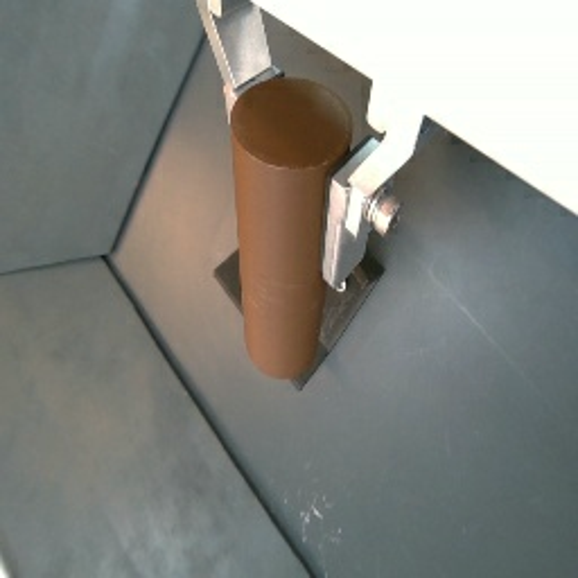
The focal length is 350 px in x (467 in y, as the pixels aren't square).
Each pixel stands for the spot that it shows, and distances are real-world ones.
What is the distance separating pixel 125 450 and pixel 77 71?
11.88 inches

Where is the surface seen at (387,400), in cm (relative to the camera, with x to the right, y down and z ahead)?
(9.6, 7.7, 32.2)

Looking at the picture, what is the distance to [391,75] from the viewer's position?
7.8 centimetres

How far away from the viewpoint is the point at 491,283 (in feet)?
0.918

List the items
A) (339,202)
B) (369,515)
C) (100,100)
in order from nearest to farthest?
(339,202) < (369,515) < (100,100)

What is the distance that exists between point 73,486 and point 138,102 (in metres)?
0.312

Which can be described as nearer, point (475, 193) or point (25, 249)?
point (475, 193)

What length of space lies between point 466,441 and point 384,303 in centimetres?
11.0

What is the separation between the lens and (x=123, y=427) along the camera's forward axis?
0.385m

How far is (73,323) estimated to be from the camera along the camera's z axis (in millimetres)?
418

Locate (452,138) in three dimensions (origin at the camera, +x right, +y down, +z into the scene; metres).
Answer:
(0.138, -0.091, 0.284)

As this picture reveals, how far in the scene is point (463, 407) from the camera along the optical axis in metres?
0.295

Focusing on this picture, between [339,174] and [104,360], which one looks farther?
[104,360]

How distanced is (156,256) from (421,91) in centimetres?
39.1

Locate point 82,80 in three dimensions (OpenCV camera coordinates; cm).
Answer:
(-20.7, -16.2, 36.1)

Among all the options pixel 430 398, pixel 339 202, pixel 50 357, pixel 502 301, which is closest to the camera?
pixel 339 202

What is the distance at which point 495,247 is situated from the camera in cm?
27.7

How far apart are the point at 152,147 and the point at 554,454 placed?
44.2 cm

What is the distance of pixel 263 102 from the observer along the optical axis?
4.97 inches

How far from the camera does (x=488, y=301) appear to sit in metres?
0.282

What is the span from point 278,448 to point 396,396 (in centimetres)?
13.2

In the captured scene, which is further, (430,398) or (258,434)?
(258,434)

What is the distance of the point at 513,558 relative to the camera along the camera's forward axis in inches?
11.35
